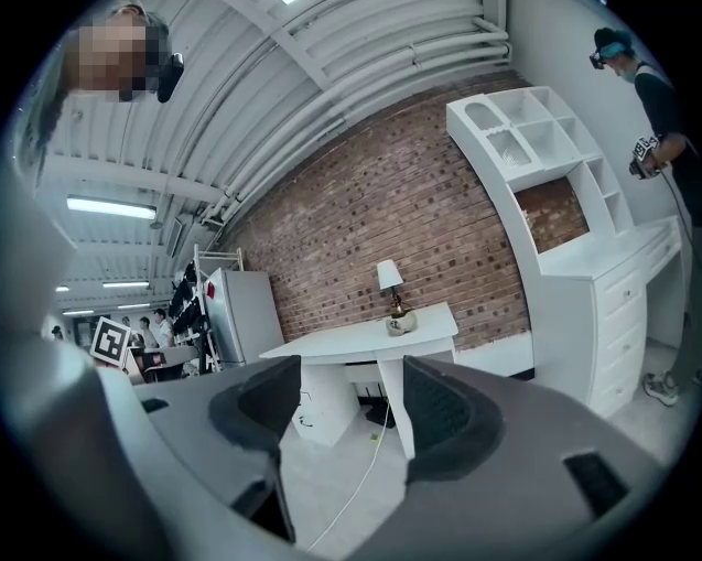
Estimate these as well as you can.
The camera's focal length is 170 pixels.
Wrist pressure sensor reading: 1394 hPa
**Question:** How far is the point at [300, 287] from where the picture was taken, in cm? Just the number.
**Answer:** 157.4

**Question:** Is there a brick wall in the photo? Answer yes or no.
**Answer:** Yes

**Question:** Find the distance between the point at [397, 411] and the camera. Answer in cm. Just the number.
**Answer:** 63.8

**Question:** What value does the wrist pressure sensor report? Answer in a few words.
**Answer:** 1394 hPa

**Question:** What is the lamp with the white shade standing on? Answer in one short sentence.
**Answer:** The lamp is standing on a white desk.

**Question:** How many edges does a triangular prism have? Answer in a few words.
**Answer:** Nine edges

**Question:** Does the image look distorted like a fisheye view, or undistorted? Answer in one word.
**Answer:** Distorted

